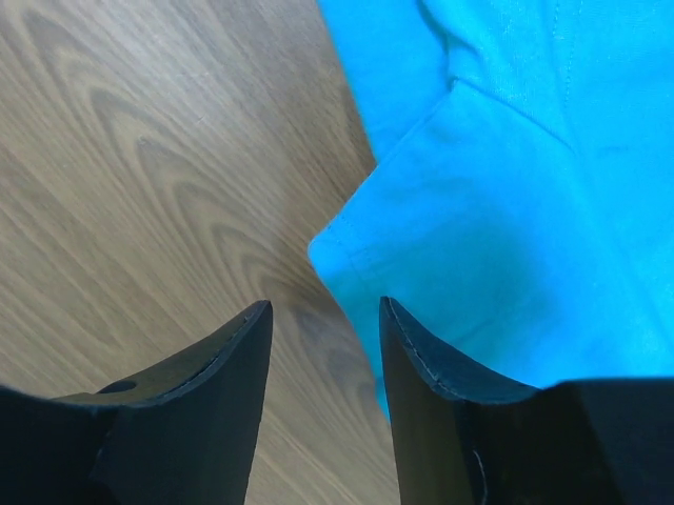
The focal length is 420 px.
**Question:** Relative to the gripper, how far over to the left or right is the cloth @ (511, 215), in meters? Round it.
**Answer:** right by 0.06

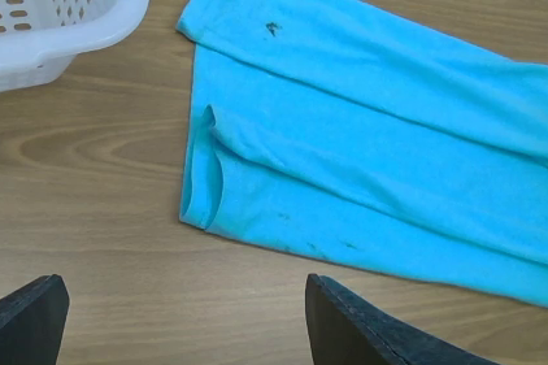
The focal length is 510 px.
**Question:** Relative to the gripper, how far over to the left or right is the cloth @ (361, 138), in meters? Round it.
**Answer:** right by 0.12

